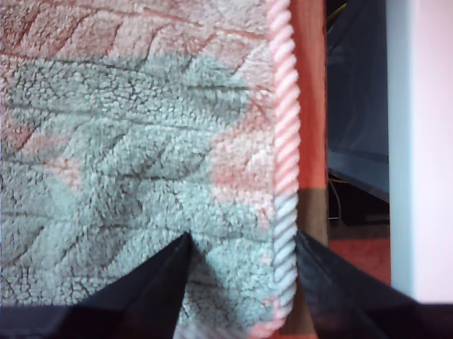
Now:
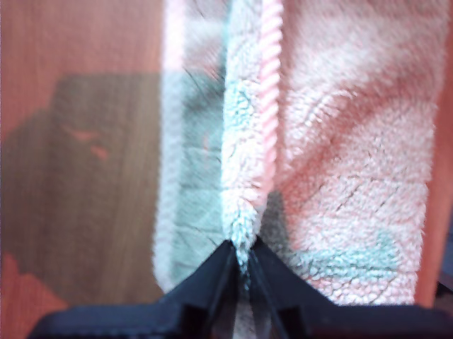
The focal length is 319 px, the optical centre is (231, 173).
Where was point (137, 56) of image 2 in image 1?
out of view
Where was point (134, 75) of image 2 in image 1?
out of view
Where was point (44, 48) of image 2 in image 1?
out of view
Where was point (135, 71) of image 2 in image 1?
out of view
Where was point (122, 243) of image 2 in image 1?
out of view
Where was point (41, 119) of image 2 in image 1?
out of view
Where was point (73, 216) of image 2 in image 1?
out of view
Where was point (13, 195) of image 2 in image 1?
out of view
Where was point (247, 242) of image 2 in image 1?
moved
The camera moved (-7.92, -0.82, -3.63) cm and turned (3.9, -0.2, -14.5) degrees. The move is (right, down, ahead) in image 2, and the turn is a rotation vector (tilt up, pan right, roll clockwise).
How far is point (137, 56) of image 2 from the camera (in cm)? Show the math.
Match in image 1: out of view, so can't triangulate
Depth by eye ≈ 16.8 cm
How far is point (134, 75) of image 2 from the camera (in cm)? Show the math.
Match in image 1: out of view, so can't triangulate
Depth by eye ≈ 16.8 cm
